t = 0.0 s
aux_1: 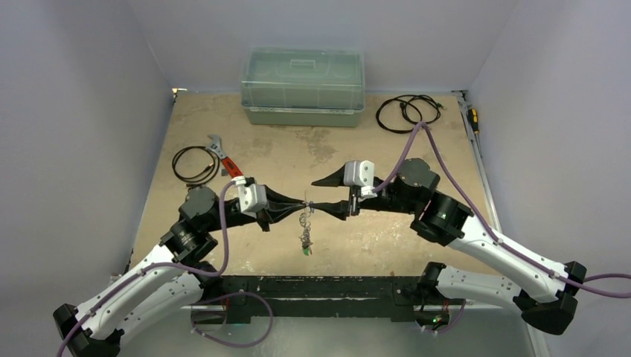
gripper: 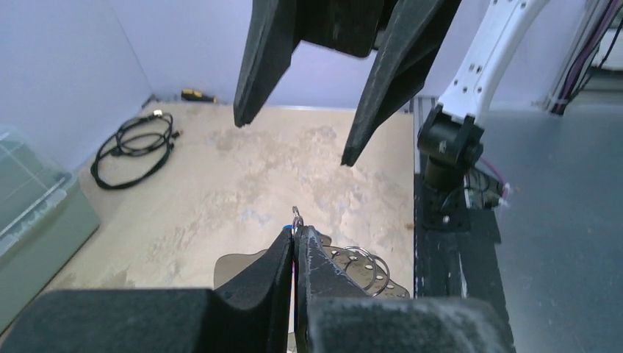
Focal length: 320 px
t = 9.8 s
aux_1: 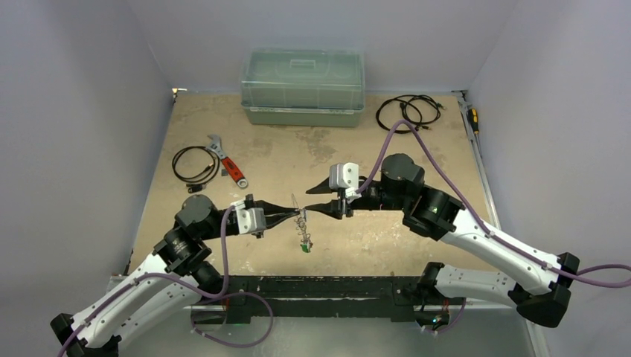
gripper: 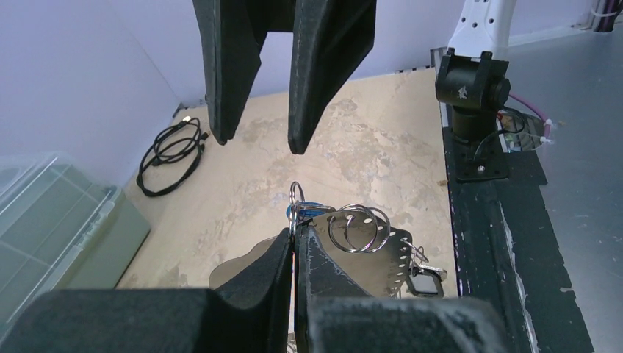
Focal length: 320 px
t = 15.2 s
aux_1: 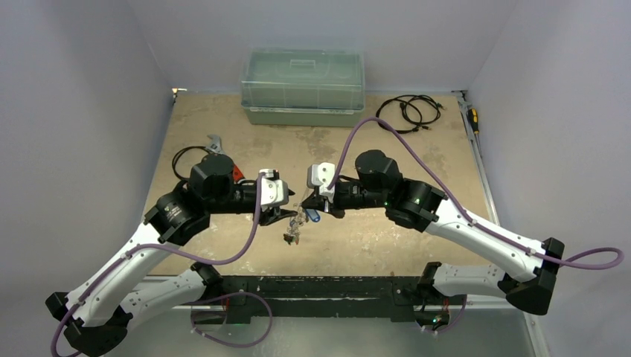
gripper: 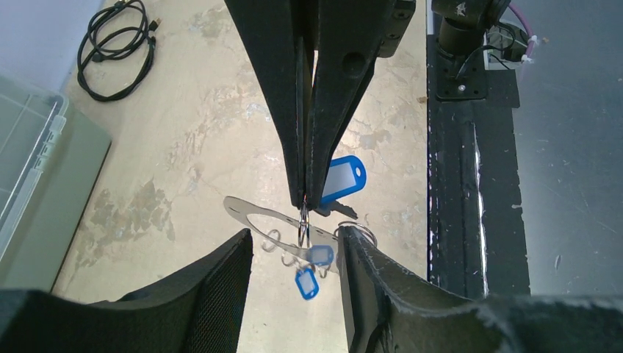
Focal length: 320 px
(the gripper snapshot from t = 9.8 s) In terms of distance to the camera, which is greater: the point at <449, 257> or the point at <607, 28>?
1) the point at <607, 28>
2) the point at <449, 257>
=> 1) the point at <607, 28>
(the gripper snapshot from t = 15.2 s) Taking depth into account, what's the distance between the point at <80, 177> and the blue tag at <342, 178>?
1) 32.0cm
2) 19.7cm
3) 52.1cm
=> 3) 52.1cm
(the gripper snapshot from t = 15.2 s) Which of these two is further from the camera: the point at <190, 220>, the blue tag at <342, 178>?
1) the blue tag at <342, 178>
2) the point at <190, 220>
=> 2) the point at <190, 220>
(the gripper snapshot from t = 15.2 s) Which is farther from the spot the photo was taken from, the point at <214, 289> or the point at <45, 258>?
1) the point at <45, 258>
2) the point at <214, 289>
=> 1) the point at <45, 258>
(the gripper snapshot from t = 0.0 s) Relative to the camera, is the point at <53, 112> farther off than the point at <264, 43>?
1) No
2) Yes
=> 2) Yes
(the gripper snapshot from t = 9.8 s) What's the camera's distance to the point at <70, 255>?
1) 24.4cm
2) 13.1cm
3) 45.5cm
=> 3) 45.5cm
